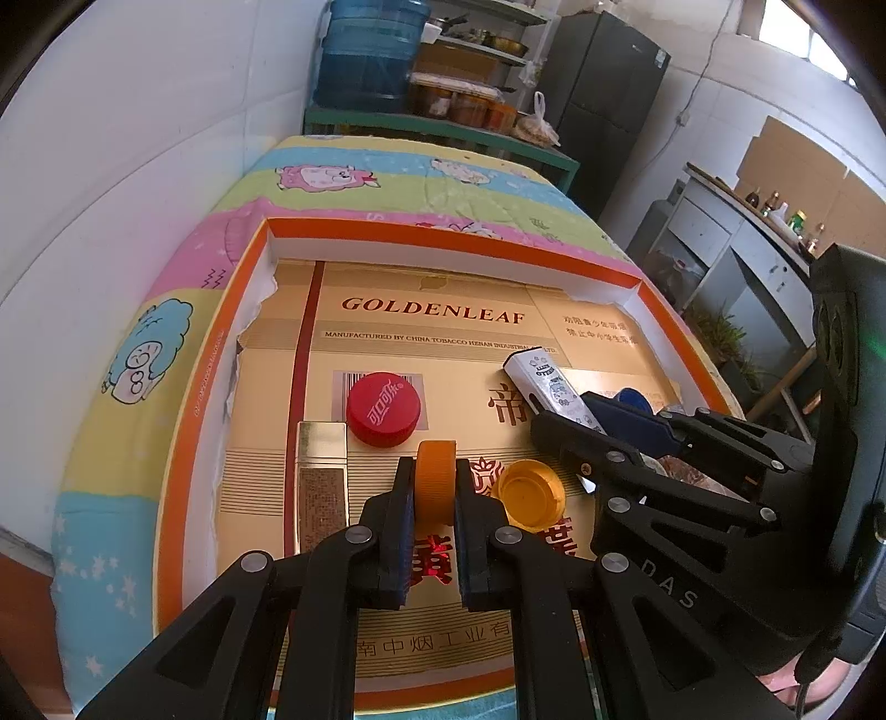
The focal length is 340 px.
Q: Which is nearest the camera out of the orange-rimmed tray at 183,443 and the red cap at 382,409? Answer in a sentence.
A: Of the orange-rimmed tray at 183,443 and the red cap at 382,409, the lower depth value goes to the orange-rimmed tray.
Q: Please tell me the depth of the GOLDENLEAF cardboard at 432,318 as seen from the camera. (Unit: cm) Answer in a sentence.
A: Along the camera's viewing axis, the GOLDENLEAF cardboard at 432,318 is 19.3 cm out.
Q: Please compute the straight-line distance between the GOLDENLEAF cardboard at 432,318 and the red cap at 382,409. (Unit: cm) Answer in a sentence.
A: The distance from the GOLDENLEAF cardboard at 432,318 to the red cap at 382,409 is 8.1 cm.
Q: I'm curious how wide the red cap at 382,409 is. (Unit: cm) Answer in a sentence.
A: Side to side, the width of the red cap at 382,409 is about 2.9 cm.
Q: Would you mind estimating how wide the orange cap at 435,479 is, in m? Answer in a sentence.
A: The real-world width of the orange cap at 435,479 is close to 0.013 m.
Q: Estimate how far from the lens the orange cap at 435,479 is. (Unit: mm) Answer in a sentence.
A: The distance from the camera to the orange cap at 435,479 is 103 mm.
